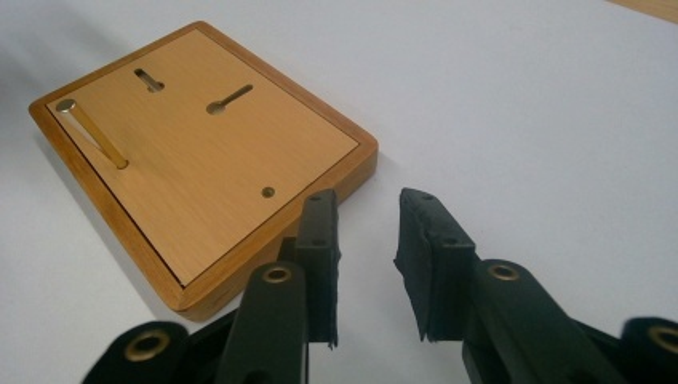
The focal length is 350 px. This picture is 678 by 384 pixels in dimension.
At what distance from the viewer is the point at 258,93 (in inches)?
7.89

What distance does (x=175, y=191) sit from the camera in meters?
0.166

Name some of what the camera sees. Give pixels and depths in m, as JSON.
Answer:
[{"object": "wooden board", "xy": [199, 168], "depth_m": 0.173}]

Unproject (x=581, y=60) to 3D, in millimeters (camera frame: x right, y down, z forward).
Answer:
(169, -92, 240)

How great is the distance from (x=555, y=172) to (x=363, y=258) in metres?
0.118

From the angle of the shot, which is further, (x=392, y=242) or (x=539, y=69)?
(x=539, y=69)

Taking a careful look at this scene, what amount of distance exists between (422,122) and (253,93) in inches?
4.04

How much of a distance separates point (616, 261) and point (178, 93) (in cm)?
24.5

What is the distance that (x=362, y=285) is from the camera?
15.9 centimetres

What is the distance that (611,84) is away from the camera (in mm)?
226

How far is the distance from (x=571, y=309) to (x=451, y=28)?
0.693 ft

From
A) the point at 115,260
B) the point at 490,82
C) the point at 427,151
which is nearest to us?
the point at 115,260

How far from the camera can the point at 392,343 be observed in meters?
0.146

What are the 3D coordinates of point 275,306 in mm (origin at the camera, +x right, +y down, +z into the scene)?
(-11, 20, 61)

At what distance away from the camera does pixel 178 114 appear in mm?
194

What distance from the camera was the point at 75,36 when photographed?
0.906ft

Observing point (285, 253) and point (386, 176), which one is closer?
point (285, 253)

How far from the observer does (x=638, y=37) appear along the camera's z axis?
0.823 feet
